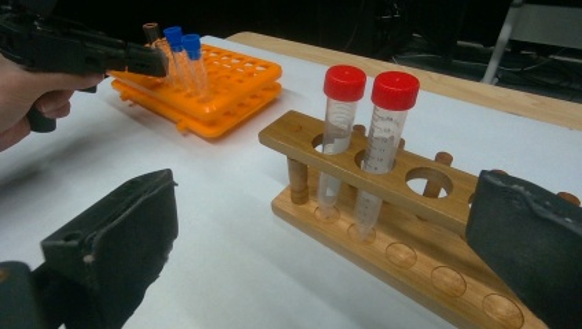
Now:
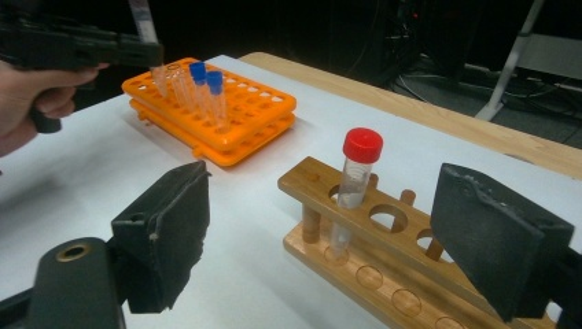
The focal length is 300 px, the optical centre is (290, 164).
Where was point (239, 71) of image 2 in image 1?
[223, 47]
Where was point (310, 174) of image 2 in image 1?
[293, 126]
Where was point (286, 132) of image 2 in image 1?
[272, 102]
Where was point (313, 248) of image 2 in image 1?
[302, 209]
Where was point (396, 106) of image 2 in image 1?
hidden
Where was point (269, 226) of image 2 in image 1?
[258, 193]
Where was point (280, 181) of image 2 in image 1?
[261, 134]
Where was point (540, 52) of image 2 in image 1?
[533, 23]
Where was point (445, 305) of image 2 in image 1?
[441, 254]
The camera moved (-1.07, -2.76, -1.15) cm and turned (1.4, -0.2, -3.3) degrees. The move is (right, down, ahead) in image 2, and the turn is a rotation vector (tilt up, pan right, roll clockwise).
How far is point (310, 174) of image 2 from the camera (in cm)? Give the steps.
In image 1: (293, 126)
Lens distortion: small
With the camera's turn undone = (293, 126) rotated by (-1.4, 0.2, 3.3) degrees = (296, 134)
Shift in y = 134 - 174 = -40 px
Pixels from centre = 134 - 164 = -30 px
Depth = (focal length * move down - pixels from centre * move ahead) / shift = (300 * (-2.76) - (-30) * (-1.15)) / (-40) = (-828 - 34.5) / (-40) = -862.5 / (-40) = 21.6 cm
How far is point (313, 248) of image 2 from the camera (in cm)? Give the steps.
In image 1: (302, 209)
Lens distortion: small
With the camera's turn undone = (302, 209) rotated by (-1.4, 0.2, 3.3) degrees = (300, 217)
Shift in y = 217 - 248 = -31 px
Pixels from centre = 217 - 164 = 53 px
Depth = (focal length * move down - pixels from centre * move ahead) / shift = (300 * (-2.76) - 53 * (-1.15)) / (-31) = (-828 - (-60.95)) / (-31) = -767.05 / (-31) = 24.7 cm
